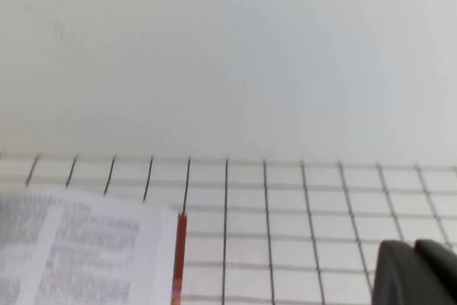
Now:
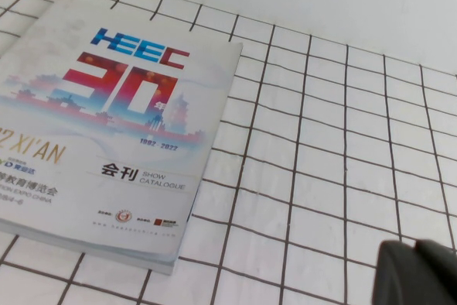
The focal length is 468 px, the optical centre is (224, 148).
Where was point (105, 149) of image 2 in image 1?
out of view
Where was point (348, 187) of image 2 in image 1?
out of view
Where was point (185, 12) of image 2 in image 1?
[142, 176]
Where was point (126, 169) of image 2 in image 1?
out of view
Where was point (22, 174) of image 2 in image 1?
out of view
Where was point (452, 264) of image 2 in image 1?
on the gripper
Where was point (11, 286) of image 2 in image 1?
out of view
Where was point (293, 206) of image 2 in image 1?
out of view
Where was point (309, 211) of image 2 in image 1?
out of view
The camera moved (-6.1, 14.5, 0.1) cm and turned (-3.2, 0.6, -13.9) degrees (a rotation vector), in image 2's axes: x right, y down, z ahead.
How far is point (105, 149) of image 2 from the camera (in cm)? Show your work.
Match in image 1: out of view, so can't triangulate
Depth ≈ 39.8 cm
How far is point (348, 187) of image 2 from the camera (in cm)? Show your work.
Match in image 1: out of view, so can't triangulate
Depth ≈ 42.7 cm
